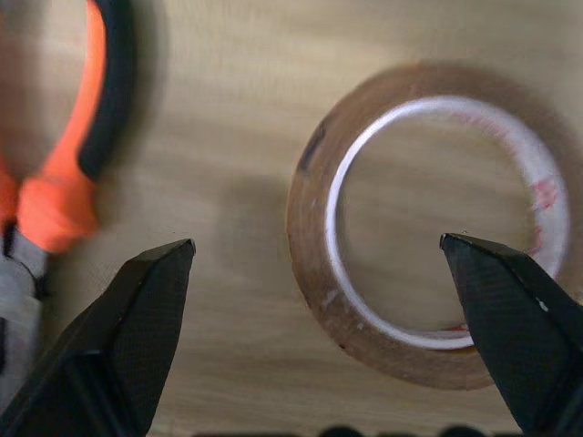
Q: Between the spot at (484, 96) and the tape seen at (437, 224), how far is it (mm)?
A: 51
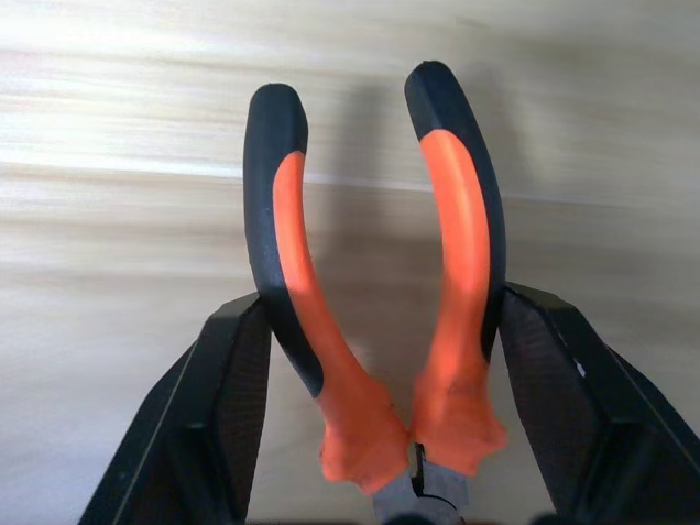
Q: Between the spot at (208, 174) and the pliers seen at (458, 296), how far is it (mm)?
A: 86
